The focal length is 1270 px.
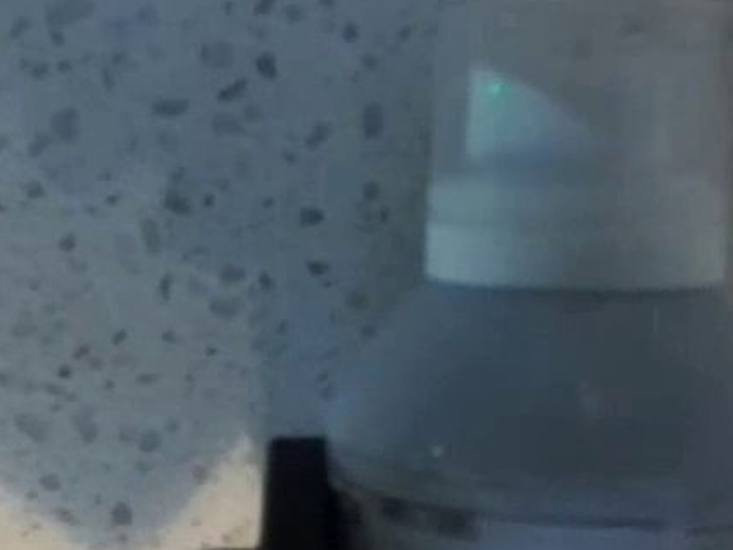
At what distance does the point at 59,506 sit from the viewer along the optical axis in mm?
171

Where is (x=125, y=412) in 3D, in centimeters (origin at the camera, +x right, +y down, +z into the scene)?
(-3.3, 1.9, 17.2)

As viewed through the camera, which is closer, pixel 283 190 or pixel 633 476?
pixel 633 476

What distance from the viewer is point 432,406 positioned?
13.1cm

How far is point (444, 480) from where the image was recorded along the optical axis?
0.417 feet

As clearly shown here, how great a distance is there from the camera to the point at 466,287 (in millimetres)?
138

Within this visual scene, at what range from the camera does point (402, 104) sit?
0.576 feet

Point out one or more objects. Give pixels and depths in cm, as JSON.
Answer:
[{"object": "bottle", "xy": [576, 392], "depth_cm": 12.7}]

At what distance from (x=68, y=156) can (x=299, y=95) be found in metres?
0.032

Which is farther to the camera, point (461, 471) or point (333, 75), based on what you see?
point (333, 75)

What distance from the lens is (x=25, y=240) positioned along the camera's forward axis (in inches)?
6.57

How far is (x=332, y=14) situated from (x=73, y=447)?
6.8 cm

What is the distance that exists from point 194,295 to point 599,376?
0.065 metres

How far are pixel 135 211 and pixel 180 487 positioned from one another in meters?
0.039

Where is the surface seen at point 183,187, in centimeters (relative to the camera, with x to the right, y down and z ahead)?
(-2.5, -1.2, 17.1)

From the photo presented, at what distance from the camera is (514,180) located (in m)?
0.136

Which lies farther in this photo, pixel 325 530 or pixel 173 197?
pixel 173 197

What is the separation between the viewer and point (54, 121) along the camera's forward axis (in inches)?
6.55
